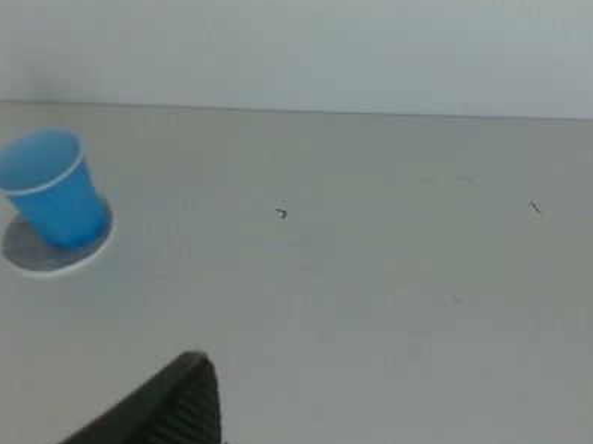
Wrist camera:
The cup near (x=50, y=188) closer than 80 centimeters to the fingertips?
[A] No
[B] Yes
B
